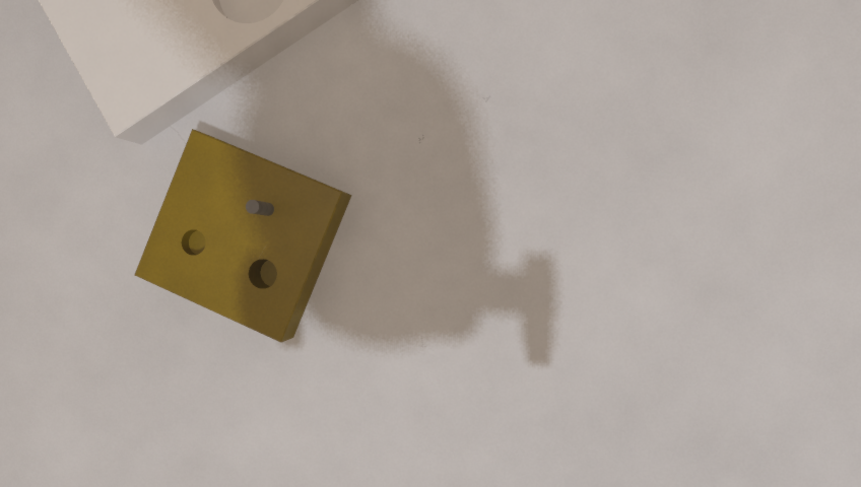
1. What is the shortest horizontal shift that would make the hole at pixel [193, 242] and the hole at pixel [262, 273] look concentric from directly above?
Around 3.1 cm
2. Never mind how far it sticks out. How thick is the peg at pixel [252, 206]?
Around 0.5 cm
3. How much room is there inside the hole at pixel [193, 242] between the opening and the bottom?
Around 0.5 cm
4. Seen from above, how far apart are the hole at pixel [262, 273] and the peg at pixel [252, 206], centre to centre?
Around 2.5 cm
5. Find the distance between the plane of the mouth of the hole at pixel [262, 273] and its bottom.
Around 1.2 cm
